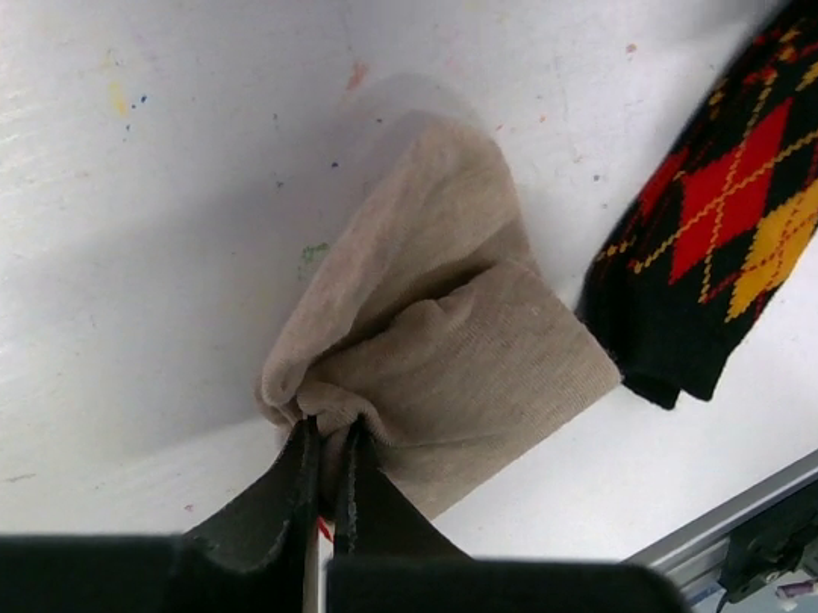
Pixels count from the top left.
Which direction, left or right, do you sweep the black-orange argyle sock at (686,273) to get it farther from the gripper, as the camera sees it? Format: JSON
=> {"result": "right"}
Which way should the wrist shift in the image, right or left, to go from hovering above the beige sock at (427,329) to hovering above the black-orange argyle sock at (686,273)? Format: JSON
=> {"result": "right"}
